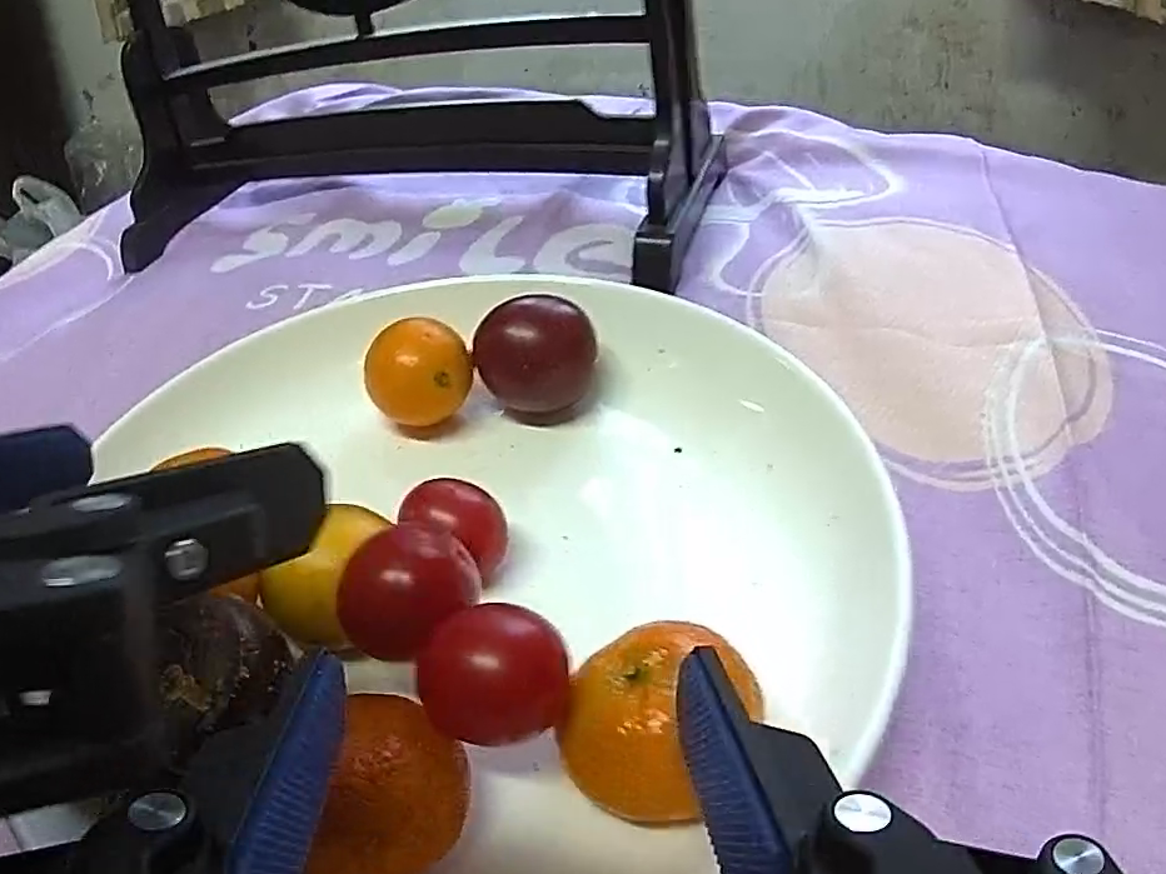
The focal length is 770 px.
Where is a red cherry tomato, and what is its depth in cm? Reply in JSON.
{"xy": [492, 664], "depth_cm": 14.9}
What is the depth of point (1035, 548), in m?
0.192
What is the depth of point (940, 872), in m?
0.064
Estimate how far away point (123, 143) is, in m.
1.282
